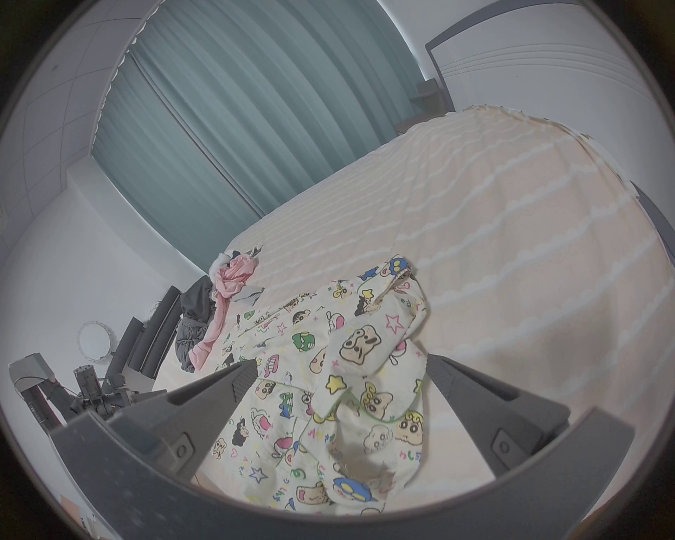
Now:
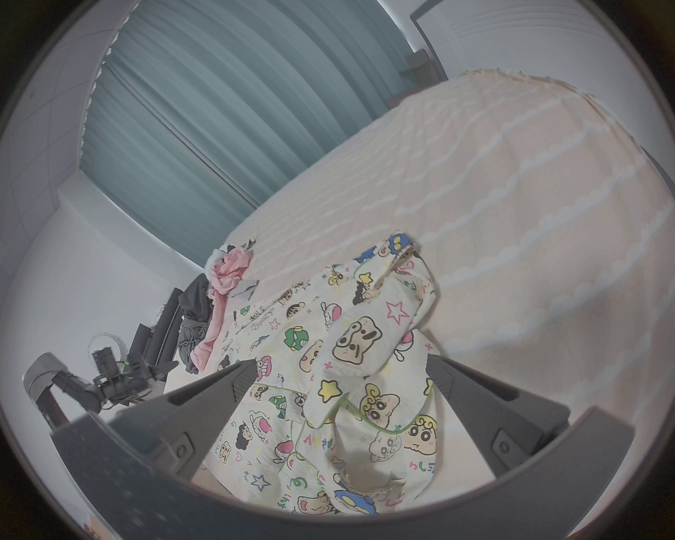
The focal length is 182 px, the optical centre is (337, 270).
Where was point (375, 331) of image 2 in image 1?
[376, 338]
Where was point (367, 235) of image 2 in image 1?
[370, 255]
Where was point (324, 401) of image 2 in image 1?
[331, 393]
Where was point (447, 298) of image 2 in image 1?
[436, 315]
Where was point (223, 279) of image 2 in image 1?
[228, 283]
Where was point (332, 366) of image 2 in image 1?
[338, 364]
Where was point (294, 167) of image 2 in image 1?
[300, 180]
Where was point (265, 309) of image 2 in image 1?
[271, 314]
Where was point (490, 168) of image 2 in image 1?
[481, 206]
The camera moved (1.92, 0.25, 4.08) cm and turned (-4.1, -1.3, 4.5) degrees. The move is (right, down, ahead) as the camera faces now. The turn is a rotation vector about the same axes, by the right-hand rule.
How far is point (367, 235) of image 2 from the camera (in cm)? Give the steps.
Same point in image 1: (370, 255)
Lens distortion: small
With the camera's turn undone = (370, 255) rotated by (4.1, 1.3, -4.5) degrees = (373, 239)
Parallax in x = 373 − 367 = 6 px, too small to triangulate
Depth ≈ 33.8 cm
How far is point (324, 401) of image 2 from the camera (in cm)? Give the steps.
Same point in image 1: (331, 393)
Lens distortion: too large to triangulate
Depth ≈ 14.1 cm
